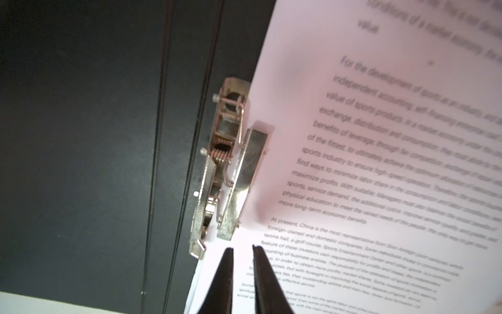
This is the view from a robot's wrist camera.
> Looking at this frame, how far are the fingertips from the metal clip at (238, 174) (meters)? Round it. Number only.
0.04
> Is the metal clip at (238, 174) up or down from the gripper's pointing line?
up
